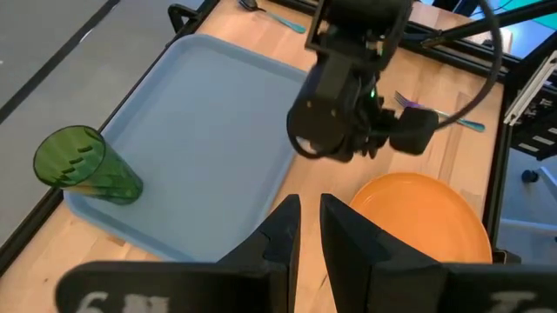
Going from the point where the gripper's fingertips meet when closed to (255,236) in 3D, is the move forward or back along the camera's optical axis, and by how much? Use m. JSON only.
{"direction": "back", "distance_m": 0.040}

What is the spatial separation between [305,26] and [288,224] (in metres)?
0.71

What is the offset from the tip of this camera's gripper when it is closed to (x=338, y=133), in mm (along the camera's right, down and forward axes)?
(44, -44, 158)

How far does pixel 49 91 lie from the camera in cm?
161.9

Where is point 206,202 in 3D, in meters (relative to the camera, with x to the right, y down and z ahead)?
(-0.134, 0.077, 0.509)

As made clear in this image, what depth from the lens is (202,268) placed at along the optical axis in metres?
0.04

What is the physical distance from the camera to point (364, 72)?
0.27m

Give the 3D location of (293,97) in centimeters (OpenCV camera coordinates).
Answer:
(2.7, -13.2, 60.3)

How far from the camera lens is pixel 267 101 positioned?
59.8cm

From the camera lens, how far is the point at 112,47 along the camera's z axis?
5.776ft

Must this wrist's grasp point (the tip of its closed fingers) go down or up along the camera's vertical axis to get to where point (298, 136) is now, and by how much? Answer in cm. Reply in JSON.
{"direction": "up", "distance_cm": 4.2}

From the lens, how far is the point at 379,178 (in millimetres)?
511

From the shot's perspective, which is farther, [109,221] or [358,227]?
[109,221]

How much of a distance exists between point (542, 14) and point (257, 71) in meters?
0.55

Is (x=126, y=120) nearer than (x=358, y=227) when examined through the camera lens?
No

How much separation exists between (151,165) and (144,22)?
174.1 centimetres

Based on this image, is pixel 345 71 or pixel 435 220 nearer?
pixel 345 71

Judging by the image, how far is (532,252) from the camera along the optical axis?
1.29 m

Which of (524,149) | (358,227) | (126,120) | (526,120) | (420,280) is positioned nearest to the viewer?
(420,280)

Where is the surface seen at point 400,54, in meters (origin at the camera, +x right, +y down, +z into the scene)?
(0.289, -0.254, 0.676)

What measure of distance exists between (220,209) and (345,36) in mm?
357

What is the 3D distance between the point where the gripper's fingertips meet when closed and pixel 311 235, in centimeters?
40.5

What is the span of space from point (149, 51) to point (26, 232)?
61.77 inches

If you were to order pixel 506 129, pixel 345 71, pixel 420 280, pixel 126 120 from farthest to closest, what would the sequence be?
1. pixel 506 129
2. pixel 126 120
3. pixel 345 71
4. pixel 420 280

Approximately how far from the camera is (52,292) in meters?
0.45

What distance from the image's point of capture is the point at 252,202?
20.18 inches

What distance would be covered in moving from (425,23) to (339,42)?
0.58m
